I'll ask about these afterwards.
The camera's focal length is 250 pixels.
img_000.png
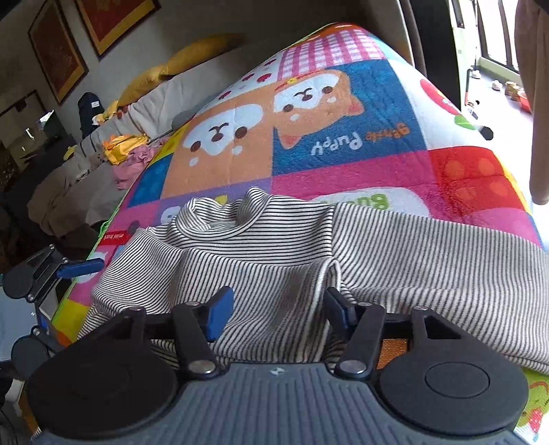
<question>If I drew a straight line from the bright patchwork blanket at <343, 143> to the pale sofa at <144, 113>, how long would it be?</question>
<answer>146.5 cm.</answer>
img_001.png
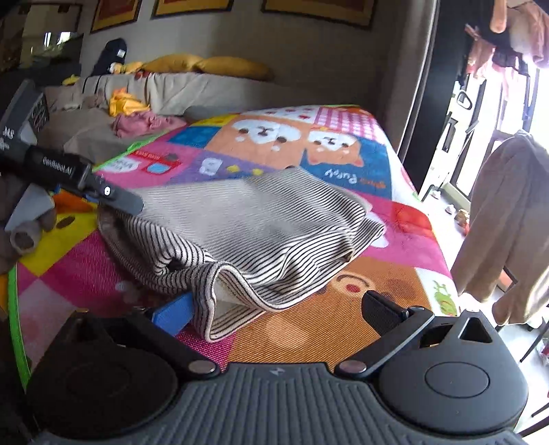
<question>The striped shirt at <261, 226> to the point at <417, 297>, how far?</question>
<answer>19.5 cm.</answer>
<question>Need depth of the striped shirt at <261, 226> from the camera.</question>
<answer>26.5 cm.</answer>
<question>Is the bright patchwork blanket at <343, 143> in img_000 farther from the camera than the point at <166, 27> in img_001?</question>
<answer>No.</answer>
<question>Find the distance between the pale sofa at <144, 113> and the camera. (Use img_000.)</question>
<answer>128.9 cm.</answer>
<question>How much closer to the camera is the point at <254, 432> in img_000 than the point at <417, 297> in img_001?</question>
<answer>22.2 cm.</answer>
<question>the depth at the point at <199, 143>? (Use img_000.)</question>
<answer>40.0 cm.</answer>
